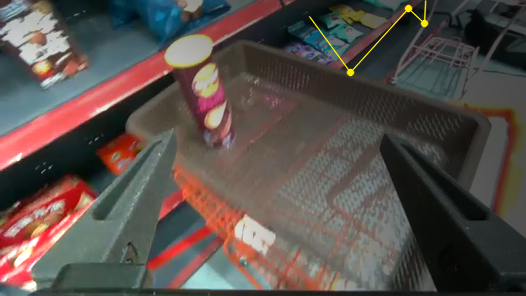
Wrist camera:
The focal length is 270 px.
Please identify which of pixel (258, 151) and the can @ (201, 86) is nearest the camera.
can @ (201, 86)

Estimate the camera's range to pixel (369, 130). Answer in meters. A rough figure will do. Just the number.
0.51

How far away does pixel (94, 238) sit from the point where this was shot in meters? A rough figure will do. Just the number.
0.07

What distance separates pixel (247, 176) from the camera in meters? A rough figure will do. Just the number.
0.47

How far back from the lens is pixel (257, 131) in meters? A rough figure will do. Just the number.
0.53

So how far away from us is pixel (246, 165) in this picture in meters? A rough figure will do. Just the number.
0.48

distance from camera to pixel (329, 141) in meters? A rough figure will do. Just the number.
0.50

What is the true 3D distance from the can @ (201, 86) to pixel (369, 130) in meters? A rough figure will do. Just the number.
0.32

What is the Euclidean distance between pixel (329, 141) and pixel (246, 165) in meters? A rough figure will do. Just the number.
0.16

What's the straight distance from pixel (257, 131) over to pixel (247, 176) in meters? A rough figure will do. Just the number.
0.10

